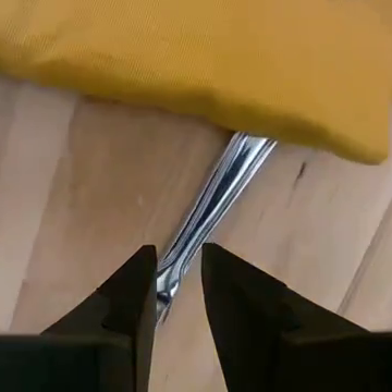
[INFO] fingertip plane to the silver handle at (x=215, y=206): 3cm
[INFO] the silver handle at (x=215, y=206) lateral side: Right
